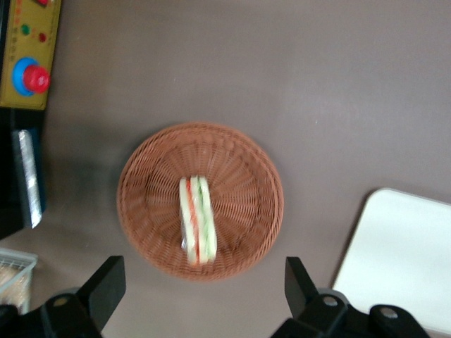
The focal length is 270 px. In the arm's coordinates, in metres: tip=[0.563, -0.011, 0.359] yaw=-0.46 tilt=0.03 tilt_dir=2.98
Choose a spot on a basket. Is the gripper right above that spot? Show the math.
Basket: pixel (215, 151)
Going straight down, the gripper lands at: (225, 168)
Offset right in the picture ≈ -0.018 m
Offset up in the picture ≈ 0.031 m
Picture right, in the arm's axes = (cos(yaw), sin(yaw)) = (cos(-0.46), sin(-0.46)) = (0.896, -0.444)
Picture up, in the arm's axes = (-sin(yaw), cos(yaw)) = (0.444, 0.896)
Move = offset right × picture right + offset up × picture up = -0.018 × (0.896, -0.444) + 0.031 × (0.444, 0.896) = (-0.002, 0.036) m
Goal = tip + move = (0.563, -0.011) + (-0.002, 0.036) = (0.561, 0.025) m
Distance to move = √((-0.002)² + 0.036²) = 0.036 m
Lined up (within 0.02 m)? 0.036 ≥ 0.02, so no
